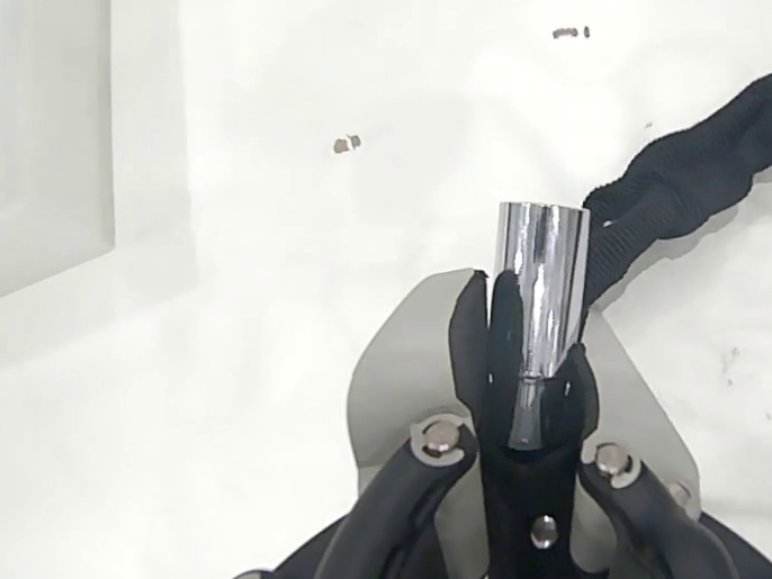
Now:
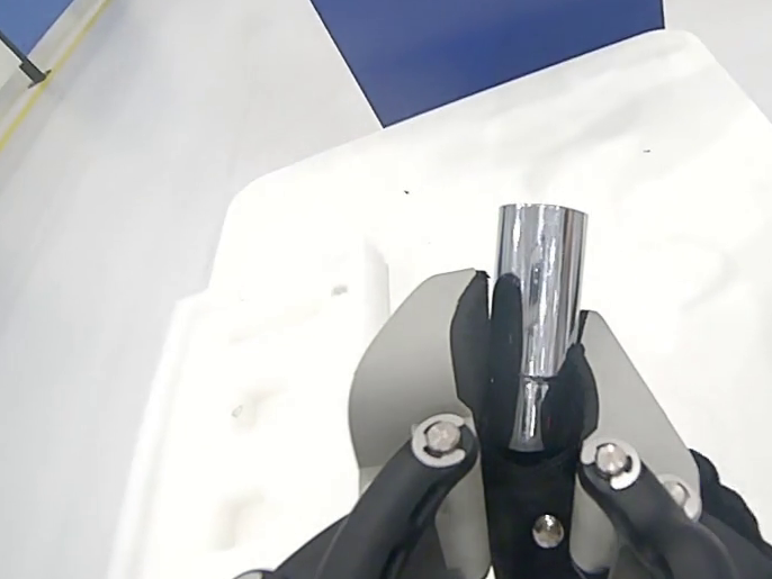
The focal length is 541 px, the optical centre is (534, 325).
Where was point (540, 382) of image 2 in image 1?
moved
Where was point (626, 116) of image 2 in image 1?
out of view
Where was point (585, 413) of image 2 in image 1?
on the gripper
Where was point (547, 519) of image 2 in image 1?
moved
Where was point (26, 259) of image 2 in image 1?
out of view
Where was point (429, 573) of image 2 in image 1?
on the gripper
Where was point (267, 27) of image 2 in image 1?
out of view
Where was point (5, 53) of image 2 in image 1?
out of view
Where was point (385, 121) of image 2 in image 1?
out of view
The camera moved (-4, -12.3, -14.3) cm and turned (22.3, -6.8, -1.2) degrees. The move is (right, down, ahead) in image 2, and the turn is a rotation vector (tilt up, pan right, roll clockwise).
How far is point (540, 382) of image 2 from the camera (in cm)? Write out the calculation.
Same point in image 1: it moved, so can't triangulate
Estimated depth ~ 10.7 cm
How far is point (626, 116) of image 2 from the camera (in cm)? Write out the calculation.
Same point in image 1: out of view, so can't triangulate
Estimated depth ~ 55.1 cm
